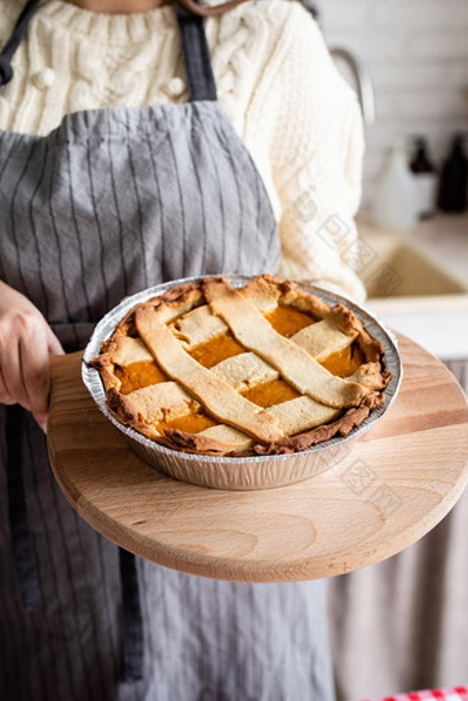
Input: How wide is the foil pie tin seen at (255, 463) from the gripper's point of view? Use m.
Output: 0.219
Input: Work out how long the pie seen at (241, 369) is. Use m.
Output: 0.244
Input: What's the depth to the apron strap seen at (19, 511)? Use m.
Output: 1.101
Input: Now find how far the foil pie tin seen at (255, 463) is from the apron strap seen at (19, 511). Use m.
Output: 0.398
